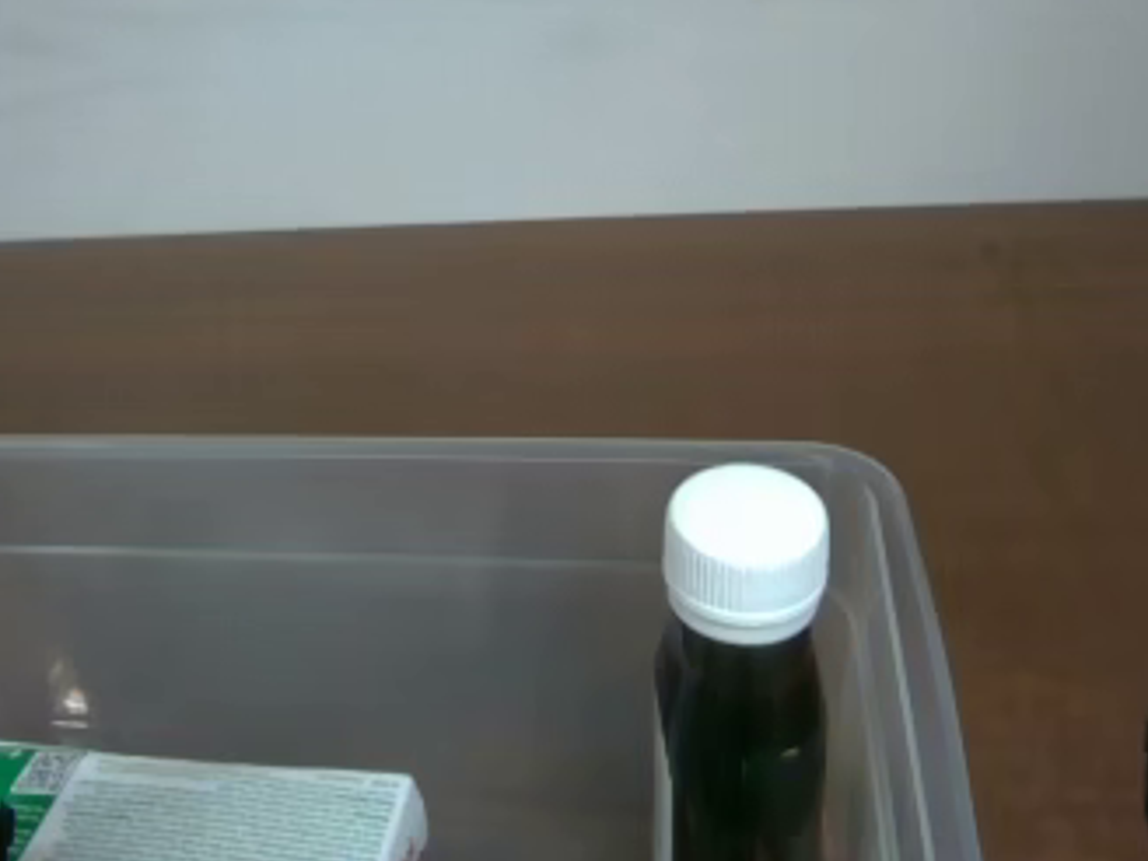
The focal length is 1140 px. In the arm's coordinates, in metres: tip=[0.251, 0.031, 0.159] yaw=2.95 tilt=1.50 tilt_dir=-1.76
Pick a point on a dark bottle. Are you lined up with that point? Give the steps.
Dark bottle: at (743, 544)
Going straight down, the gripper lands: below the image
Gap right in the image ≈ 0.036 m
Gap up in the image ≈ 0.097 m
Image right, in the arm's axes = (cos(yaw), sin(yaw)) = (cos(2.95), sin(2.95)) = (-0.982, 0.190)
Image up, in the arm's axes = (-sin(yaw), cos(yaw)) = (-0.190, -0.982)
Move = gap right × image right + gap up × image up = 0.036 × (-0.982, 0.190) + 0.097 × (-0.190, -0.982) = (-0.054, -0.088) m
Target = tip + move = (0.251, 0.031) + (-0.054, -0.088) = (0.197, -0.057) m
Length of the move = √((-0.054)² + (-0.088)²) = 0.103 m
Lined up (within 0.02 m)? 0.103 ≥ 0.02, so no
